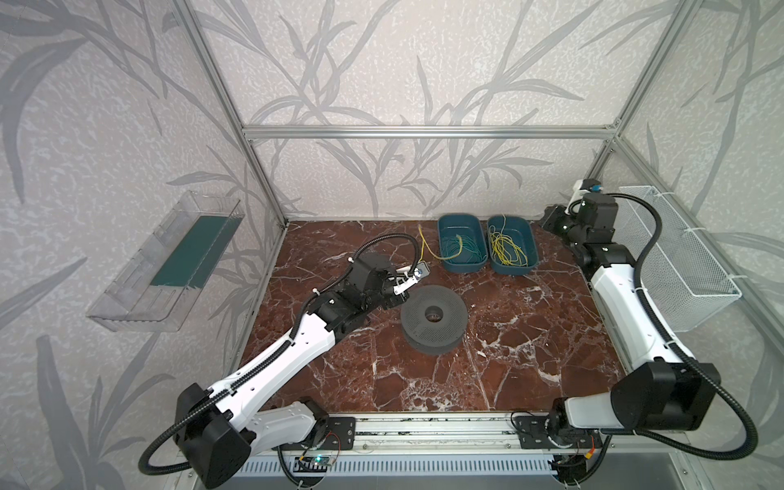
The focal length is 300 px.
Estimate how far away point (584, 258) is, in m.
0.570
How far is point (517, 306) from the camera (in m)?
0.991
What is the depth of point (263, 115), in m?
0.942
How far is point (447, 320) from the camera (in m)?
0.884
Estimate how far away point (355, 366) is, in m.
0.864
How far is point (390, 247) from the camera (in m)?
1.155
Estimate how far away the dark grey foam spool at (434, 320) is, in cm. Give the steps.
Physical span ~ 18.9 cm
Edge pixels: (401, 320), (466, 320)
Span in the image = 466 - 401 = 65 px
Depth = focal length * physical span / span in the image = 300 * 18.9 / 65 = 87.2 cm
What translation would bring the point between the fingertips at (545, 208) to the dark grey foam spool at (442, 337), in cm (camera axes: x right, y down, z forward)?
-26.9, 35.8, 4.9
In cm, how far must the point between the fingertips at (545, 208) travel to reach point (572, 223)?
14.7
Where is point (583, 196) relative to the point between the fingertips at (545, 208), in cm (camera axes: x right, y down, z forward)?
-1.1, -0.1, -19.9
